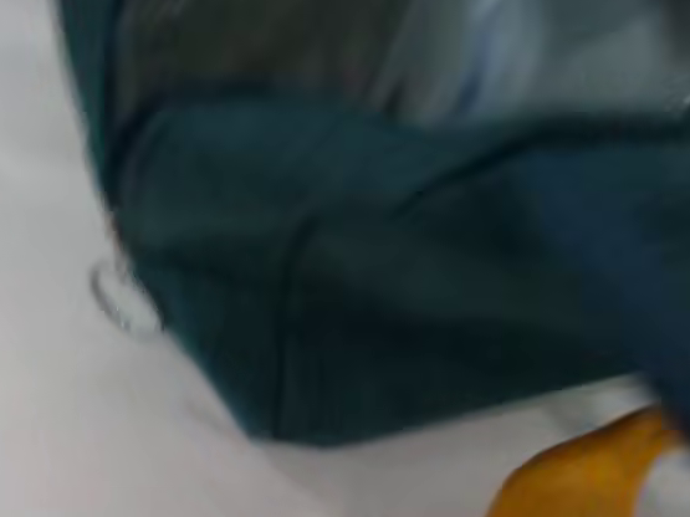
Prompt: dist pixel (45, 4) to pixel (152, 343), in inches? Number only.
Response: 8

Prompt: How far is pixel (14, 82) located from pixel (143, 511), in inches? Number only.
Response: 8

Prompt: Pixel (143, 511) is less than 22 inches from camera, true? Return a boolean.
Response: True

Prompt: Measure the straight-line distance from pixel (180, 508) to pixel (108, 328). Report lengths in inches. Number only.
Response: 3

Prompt: From this vantage point, how far off is pixel (152, 343), in inches? Number only.
Response: 11

Prompt: Quick one: depth of pixel (108, 328), in inches? Number only.
Response: 11

